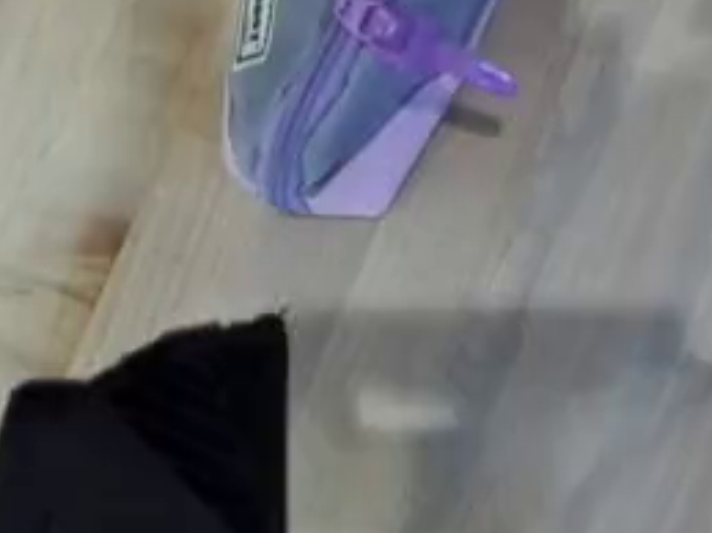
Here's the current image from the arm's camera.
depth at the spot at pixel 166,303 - 39 cm.
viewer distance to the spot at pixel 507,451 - 38 cm.
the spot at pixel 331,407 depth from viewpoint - 38 cm.
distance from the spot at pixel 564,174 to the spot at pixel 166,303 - 16 cm.
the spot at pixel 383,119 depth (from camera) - 35 cm.
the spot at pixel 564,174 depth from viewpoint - 39 cm.
